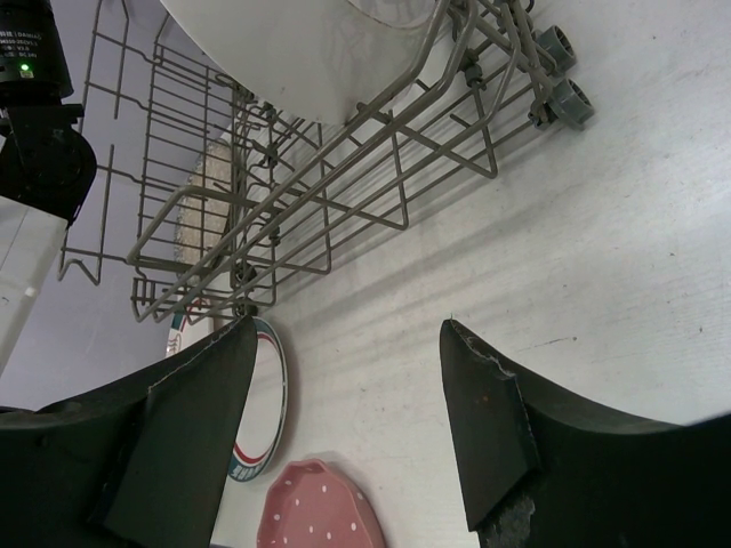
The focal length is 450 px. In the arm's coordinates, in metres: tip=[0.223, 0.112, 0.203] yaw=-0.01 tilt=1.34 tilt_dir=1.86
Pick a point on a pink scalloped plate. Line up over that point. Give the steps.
Pink scalloped plate: pixel (315, 508)
Spot straight below the gripper: (603, 371)
Gap right in the picture ≈ -0.286 m
Gap up in the picture ≈ -0.110 m
Picture right, in the arm's axes = (cos(yaw), sin(yaw)) = (cos(-0.01), sin(-0.01)) = (1.000, -0.010)
Picture up, in the arm's axes = (-sin(yaw), cos(yaw)) = (0.010, 1.000)
Move = gap right * picture right + gap up * picture up = -0.286 * (1.000, -0.010) + (-0.110) * (0.010, 1.000) = (-0.287, -0.107) m
New position = tip + move = (0.223, 0.112) + (-0.287, -0.107) = (-0.064, 0.005) m
Distance to move = sqrt((-0.287)^2 + (-0.107)^2) = 0.306 m
Already lined up (within 0.02 m)? 0.306 >= 0.02, so no
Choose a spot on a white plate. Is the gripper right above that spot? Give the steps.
White plate: pixel (265, 411)
Spot straight below the gripper: (603, 371)
Gap right in the picture ≈ -0.402 m
Gap up in the picture ≈ -0.017 m
Picture right, in the arm's axes = (cos(yaw), sin(yaw)) = (cos(-0.01), sin(-0.01)) = (1.000, -0.010)
Picture up, in the arm's axes = (-sin(yaw), cos(yaw)) = (0.010, 1.000)
Move = gap right * picture right + gap up * picture up = -0.402 * (1.000, -0.010) + (-0.017) * (0.010, 1.000) = (-0.402, -0.013) m
New position = tip + move = (0.223, 0.112) + (-0.402, -0.013) = (-0.179, 0.099) m
Distance to move = sqrt((-0.402)^2 + (-0.013)^2) = 0.402 m
Lined up (within 0.02 m)? 0.402 >= 0.02, so no
